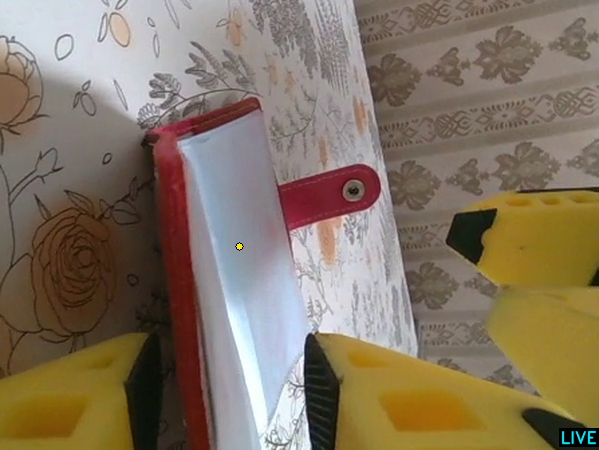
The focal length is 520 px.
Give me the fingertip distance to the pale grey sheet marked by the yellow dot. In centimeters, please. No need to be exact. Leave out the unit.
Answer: 6
